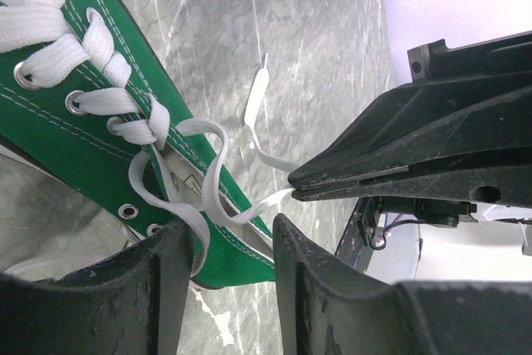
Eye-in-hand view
1. After a 2.6 cm push forward along its pointing axis, is the end effector still shy of the small green sneaker at (56, 92)?
A. Yes
B. No
B
2. Does the end effector need a leftward or rightward shift to align with the small green sneaker at (56, 92)?
A. left
B. right
A
